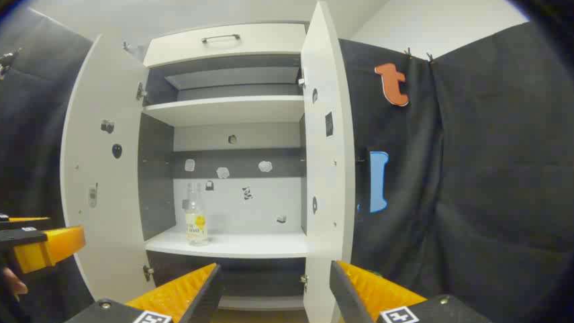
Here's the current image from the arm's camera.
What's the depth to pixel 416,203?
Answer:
92 centimeters
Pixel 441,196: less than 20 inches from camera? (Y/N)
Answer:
N
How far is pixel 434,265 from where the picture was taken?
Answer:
85 centimeters
